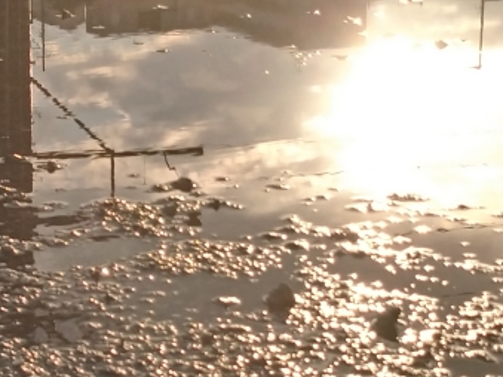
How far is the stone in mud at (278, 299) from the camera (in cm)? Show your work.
Opposite edges: (265, 299), (295, 299)
Actual span ≈ 11.2 cm
Span in the image = 295 − 265 = 30 px
Focal length ≈ 1310 px
Depth = focal length × actual span / span in the image = 1310 × 11.2 / 30 = 489.1 cm
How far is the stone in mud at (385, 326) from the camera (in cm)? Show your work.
Opposite edges: (392, 305), (392, 341)
Actual span ≈ 13.2 cm
Span in the image = 341 − 305 = 36 px
Depth = focal length × actual span / span in the image = 1310 × 13.2 / 36 = 480.3 cm
